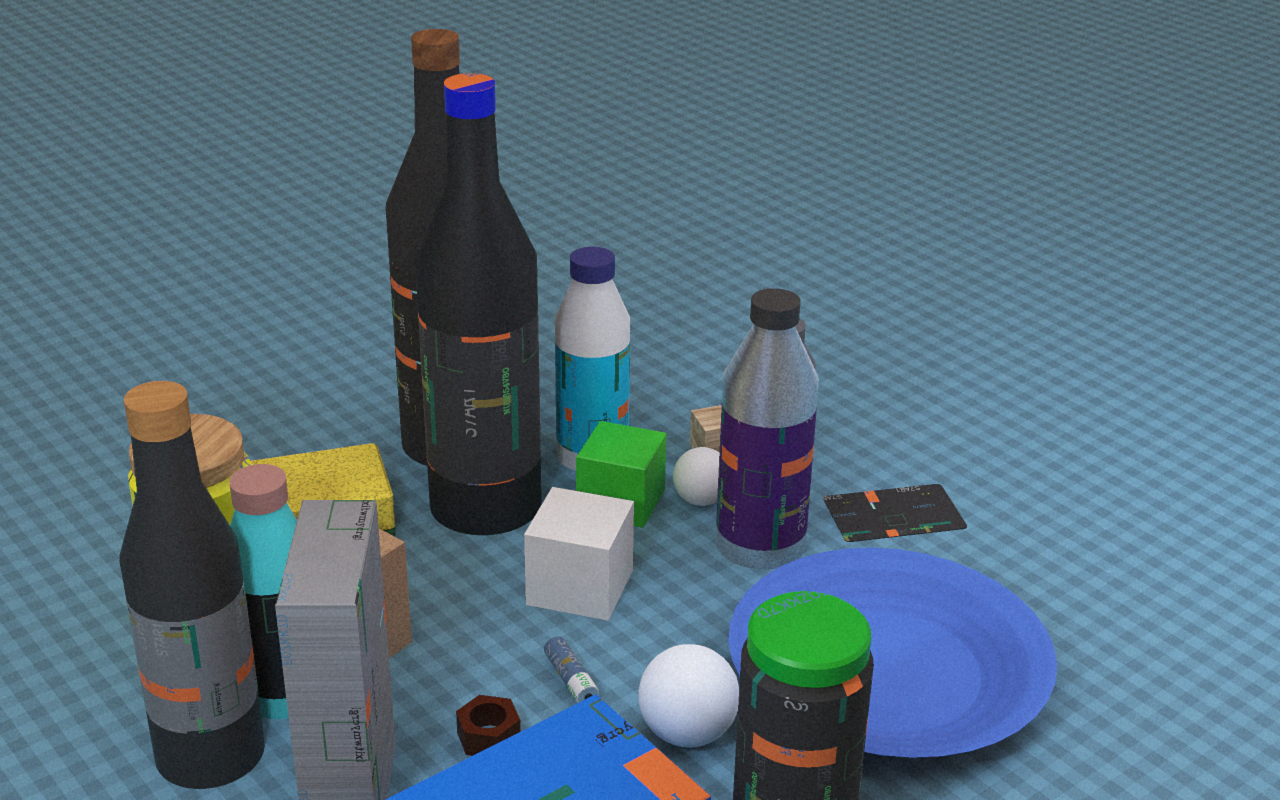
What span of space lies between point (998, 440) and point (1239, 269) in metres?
0.38

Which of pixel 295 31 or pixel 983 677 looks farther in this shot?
pixel 295 31

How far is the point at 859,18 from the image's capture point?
6.700 ft

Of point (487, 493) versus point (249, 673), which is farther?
point (487, 493)

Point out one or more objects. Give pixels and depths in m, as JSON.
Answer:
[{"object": "bottle", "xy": [767, 438], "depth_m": 1.056}, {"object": "card", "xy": [894, 512], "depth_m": 1.164}]

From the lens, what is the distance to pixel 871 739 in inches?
37.58

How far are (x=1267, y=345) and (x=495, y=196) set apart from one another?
2.239ft

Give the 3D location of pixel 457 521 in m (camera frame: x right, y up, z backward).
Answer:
(-0.121, -0.080, -1.134)

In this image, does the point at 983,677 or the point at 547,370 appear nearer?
the point at 983,677

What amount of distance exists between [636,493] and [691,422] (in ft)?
0.36

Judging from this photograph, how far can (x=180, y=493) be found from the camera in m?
0.85

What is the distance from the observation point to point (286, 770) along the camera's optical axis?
3.099ft

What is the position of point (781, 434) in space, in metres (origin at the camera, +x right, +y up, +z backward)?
(0.087, -0.021, -1.055)

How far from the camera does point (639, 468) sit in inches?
44.14

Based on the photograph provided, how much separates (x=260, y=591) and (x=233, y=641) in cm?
4.2

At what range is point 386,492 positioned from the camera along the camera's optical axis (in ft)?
3.66

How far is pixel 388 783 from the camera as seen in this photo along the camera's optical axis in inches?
36.58

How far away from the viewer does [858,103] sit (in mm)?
1808
